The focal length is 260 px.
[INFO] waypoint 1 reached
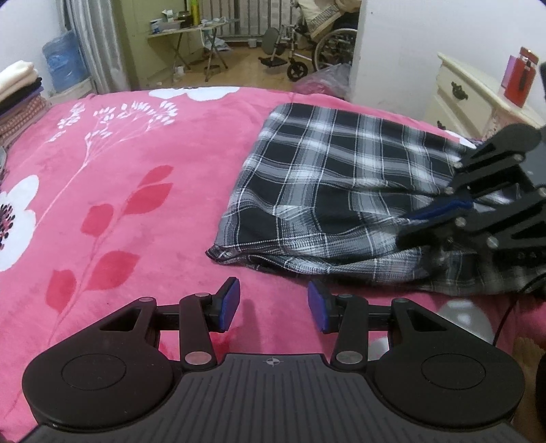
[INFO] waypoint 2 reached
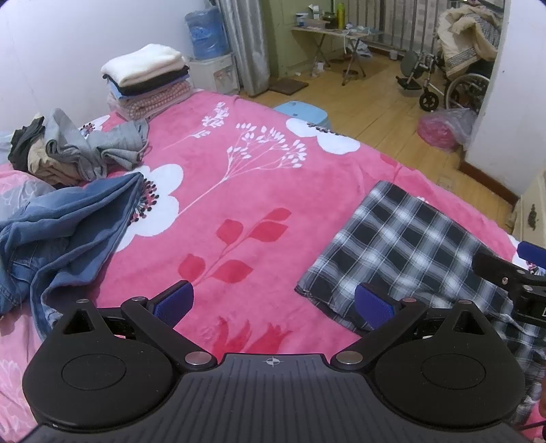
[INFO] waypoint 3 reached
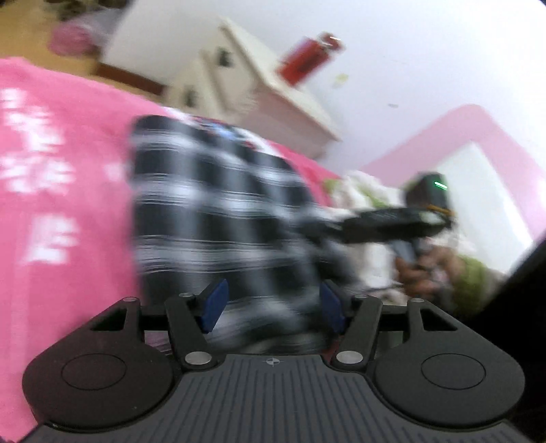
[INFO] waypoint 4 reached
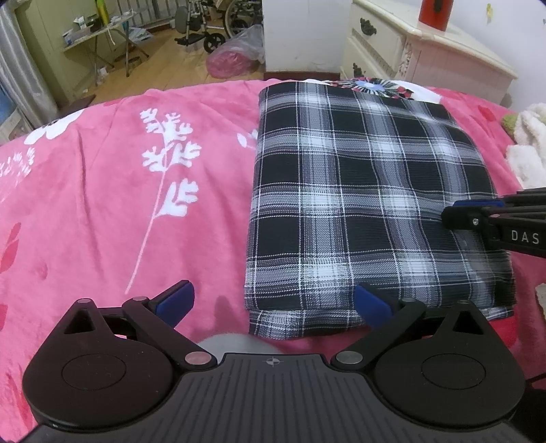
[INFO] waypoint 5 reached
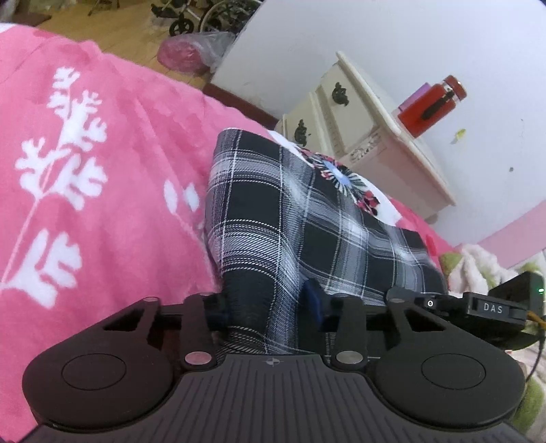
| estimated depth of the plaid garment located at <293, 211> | 158 millimeters |
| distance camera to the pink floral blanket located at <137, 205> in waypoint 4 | 220 millimeters |
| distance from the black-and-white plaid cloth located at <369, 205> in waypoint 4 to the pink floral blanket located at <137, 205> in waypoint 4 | 206 millimeters |
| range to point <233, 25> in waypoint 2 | 1295 millimeters |
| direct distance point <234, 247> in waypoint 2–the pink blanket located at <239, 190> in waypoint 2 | 121 millimeters |
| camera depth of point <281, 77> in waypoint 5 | 1018 millimeters |
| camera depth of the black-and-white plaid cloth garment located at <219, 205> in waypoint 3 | 227 millimeters |
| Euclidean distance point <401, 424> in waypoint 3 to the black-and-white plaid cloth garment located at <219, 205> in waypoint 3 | 215 millimeters |
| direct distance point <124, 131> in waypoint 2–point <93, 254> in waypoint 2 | 400 millimeters |
